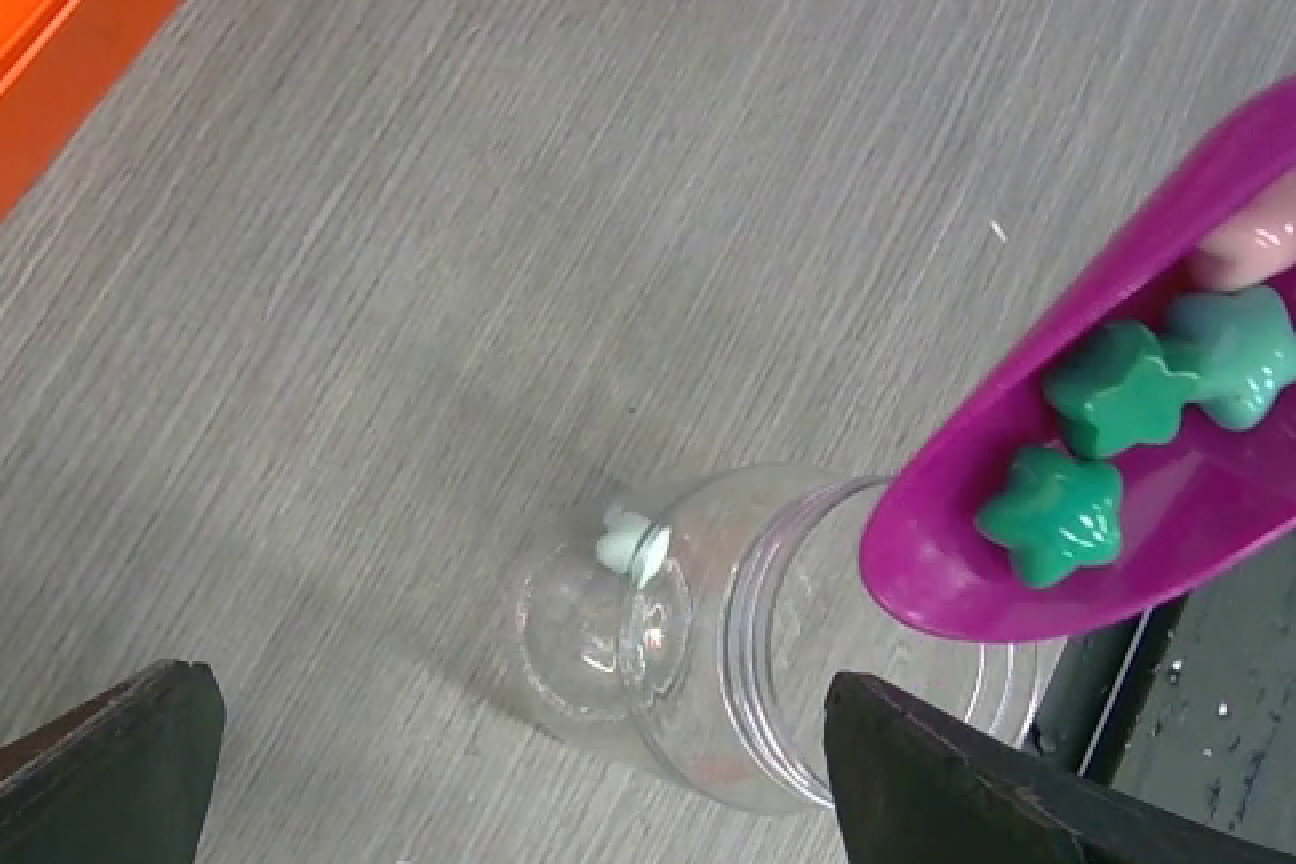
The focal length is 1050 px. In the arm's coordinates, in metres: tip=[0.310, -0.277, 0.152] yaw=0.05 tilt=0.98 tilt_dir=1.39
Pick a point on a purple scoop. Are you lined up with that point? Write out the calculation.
Purple scoop: pixel (1212, 494)
Where the gripper would land if lowered straight down: (358, 662)
Error right in the picture ~ 0.115 m
Error up in the picture ~ 0.030 m
Picture right, in the arm's axes = (cos(yaw), sin(yaw)) = (cos(0.05), sin(0.05)) = (0.999, 0.050)
Picture up, in the arm's axes = (-sin(yaw), cos(yaw)) = (-0.050, 0.999)
Move = error right * picture right + error up * picture up = 0.115 * (0.999, 0.050) + 0.030 * (-0.050, 0.999) = (0.113, 0.036) m
New position = tip + move = (0.310, -0.277) + (0.113, 0.036) = (0.423, -0.241) m
Distance to move = sqrt(0.113**2 + 0.036**2) = 0.119 m
Lined up (within 0.02 m)? 0.119 >= 0.02, so no
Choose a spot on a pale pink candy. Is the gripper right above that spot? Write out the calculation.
Pale pink candy: pixel (1265, 241)
Where the gripper would land if lowered straight down: (358, 662)
Error right in the picture ~ 0.114 m
Error up in the picture ~ 0.069 m
Picture right, in the arm's axes = (cos(yaw), sin(yaw)) = (cos(0.05), sin(0.05)) = (0.999, 0.050)
Picture up, in the arm's axes = (-sin(yaw), cos(yaw)) = (-0.050, 0.999)
Move = error right * picture right + error up * picture up = 0.114 * (0.999, 0.050) + 0.069 * (-0.050, 0.999) = (0.110, 0.075) m
New position = tip + move = (0.310, -0.277) + (0.110, 0.075) = (0.420, -0.202) m
Distance to move = sqrt(0.110**2 + 0.075**2) = 0.133 m
Lined up (within 0.02 m)? 0.133 >= 0.02, so no
